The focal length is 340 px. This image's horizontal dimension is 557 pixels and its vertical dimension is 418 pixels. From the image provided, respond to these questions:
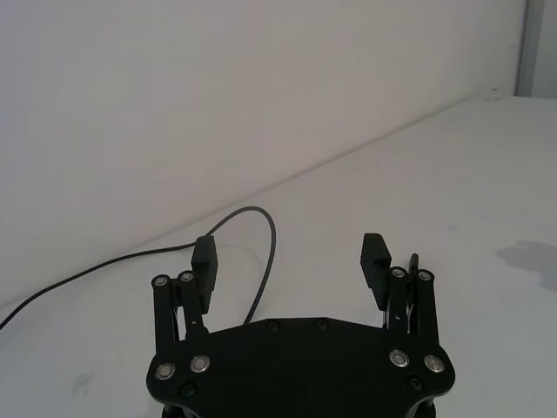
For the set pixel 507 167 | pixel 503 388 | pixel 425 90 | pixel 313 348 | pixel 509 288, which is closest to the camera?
pixel 313 348

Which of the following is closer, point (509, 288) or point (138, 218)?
point (509, 288)

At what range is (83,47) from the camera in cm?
36.0

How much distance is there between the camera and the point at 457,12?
0.643 m

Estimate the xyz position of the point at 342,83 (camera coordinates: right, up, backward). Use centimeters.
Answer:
(10.5, 20.6, -55.2)

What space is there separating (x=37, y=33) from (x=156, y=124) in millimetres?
143

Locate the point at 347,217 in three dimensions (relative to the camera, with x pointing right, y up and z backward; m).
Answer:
(0.093, -0.009, -0.458)

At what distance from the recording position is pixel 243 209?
51.2cm

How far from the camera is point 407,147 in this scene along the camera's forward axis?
0.611 meters

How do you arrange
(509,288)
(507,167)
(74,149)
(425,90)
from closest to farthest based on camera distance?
(509,288)
(74,149)
(507,167)
(425,90)

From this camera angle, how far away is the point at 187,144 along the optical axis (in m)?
0.459

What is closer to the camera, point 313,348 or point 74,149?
point 313,348

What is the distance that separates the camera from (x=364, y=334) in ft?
0.367

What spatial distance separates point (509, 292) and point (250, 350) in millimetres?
293

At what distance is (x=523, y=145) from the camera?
534 millimetres

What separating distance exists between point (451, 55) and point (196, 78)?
1.770 ft

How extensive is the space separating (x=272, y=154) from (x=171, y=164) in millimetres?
157

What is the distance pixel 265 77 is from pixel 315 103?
0.329 feet

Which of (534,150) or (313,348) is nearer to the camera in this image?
(313,348)

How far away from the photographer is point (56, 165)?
39.0cm

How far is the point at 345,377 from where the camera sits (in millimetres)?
99

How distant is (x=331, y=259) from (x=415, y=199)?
0.524ft

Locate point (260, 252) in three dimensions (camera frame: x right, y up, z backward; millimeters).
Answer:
(-21, -52, -429)
